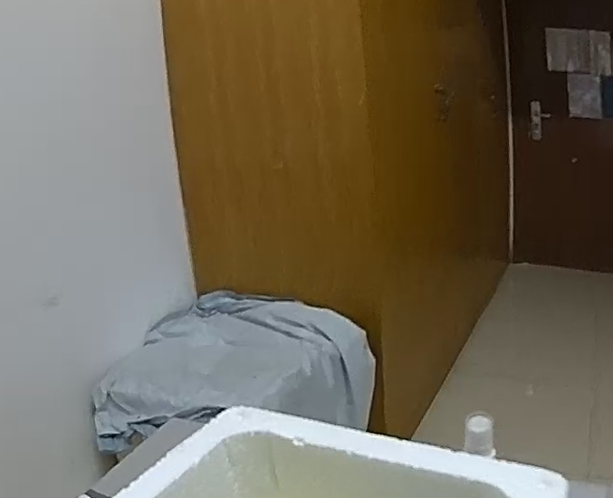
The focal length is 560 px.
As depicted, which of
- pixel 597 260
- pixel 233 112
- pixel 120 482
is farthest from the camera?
pixel 597 260

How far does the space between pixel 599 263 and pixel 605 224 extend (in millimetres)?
277

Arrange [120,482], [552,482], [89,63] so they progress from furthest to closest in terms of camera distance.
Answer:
[89,63], [120,482], [552,482]

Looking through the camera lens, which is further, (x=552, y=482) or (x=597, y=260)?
(x=597, y=260)

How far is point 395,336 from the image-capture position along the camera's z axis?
1555 millimetres

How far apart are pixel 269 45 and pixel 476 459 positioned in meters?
1.326

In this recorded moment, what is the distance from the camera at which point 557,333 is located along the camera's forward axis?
2489 mm

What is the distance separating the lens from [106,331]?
135.3 cm

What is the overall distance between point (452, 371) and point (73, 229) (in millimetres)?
1605

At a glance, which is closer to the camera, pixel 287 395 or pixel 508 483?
pixel 508 483

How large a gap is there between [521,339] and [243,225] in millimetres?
1561

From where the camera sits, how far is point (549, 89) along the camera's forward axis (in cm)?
330.7

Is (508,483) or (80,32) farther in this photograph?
(80,32)

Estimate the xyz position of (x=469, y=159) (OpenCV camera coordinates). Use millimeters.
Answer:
(704, -416, 2373)

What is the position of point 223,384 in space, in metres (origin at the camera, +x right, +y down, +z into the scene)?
(-0.185, 0.292, 1.185)

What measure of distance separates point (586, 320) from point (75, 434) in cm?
244.9

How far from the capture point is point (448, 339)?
2.133m

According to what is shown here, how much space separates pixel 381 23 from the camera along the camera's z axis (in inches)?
54.38

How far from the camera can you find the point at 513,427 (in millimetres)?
1750

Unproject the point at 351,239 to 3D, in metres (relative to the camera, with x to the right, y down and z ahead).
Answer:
(0.114, -0.025, 1.413)

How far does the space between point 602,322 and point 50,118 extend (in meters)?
2.624

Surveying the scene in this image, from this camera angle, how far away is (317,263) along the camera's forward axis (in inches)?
58.23

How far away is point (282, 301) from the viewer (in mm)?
1562
